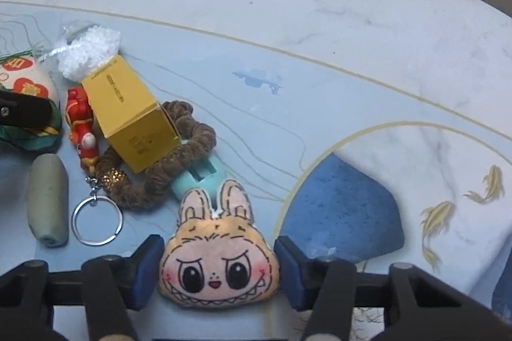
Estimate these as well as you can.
in this photo, which way does the box near (135, 126) have to slide to end up at the grey-green roll: right or left?
(A) left
(B) right
Answer: A
To put the box near (135, 126) at the grey-green roll, which way in the frame must it move? Choose up or down.
(A) up
(B) down
Answer: B
if the fingers only open to 0.014 metres, is the box near (135, 126) too wide for them?
(A) No
(B) Yes
Answer: B
